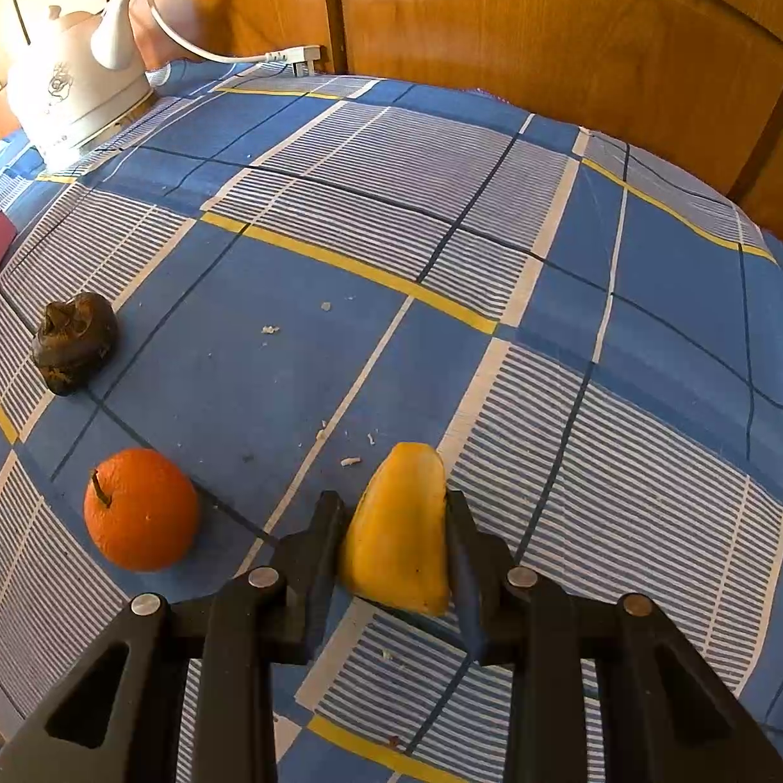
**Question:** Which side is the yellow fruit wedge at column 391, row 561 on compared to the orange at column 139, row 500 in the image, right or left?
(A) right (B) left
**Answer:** A

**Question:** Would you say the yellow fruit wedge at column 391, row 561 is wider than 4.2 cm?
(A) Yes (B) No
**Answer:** B

